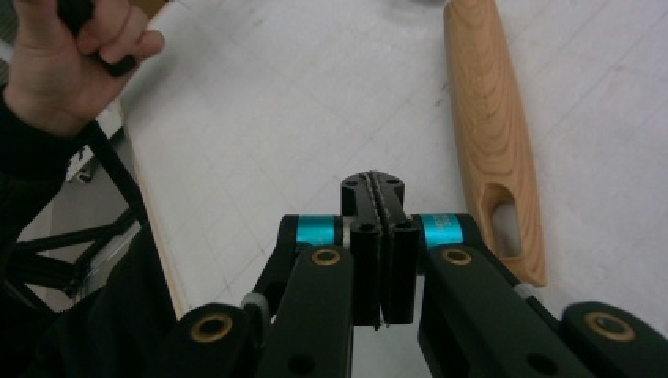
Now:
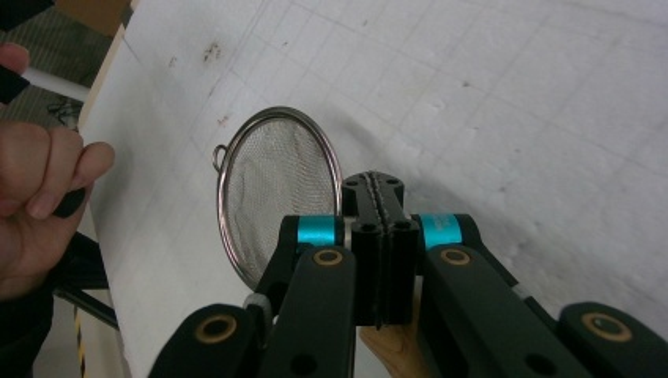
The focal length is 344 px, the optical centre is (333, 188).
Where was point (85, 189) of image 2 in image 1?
[136, 62]
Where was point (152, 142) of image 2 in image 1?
[195, 49]
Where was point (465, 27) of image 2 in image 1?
out of view
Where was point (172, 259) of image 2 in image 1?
[203, 104]
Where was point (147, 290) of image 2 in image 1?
[174, 130]
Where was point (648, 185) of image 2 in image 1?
out of view
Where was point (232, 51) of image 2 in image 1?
out of view
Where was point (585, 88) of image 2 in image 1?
out of view
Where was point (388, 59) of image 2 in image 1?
out of view
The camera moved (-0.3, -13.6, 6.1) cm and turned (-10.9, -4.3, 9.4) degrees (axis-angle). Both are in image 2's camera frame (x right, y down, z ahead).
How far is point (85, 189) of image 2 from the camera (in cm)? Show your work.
Match in image 1: (136, 62)
Lens distortion: small
With the camera's turn undone = (136, 62) rotated by (10.9, 4.3, -9.4) degrees = (131, 24)
Shift in y = 24 - 189 = -165 px
Pixels from centre = 24 - 188 = -164 px
Depth = (focal length * move down - pixels from centre * move ahead) / shift = (344 * (-13.6) - (-164) * 6.1) / (-165) = (-4678.4 - (-1000.4)) / (-165) = -3678 / (-165) = 22.3 cm
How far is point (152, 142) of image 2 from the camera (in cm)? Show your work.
Match in image 1: (195, 49)
Lens distortion: small
With the camera's turn undone = (195, 49) rotated by (10.9, 4.3, -9.4) degrees = (185, -3)
Shift in y = -3 - 142 = -145 px
Pixels from centre = -3 - 188 = -191 px
Depth = (focal length * move down - pixels from centre * move ahead) / shift = (344 * (-13.6) - (-191) * 6.1) / (-145) = (-4678.4 - (-1165.1)) / (-145) = -3513.3 / (-145) = 24.2 cm
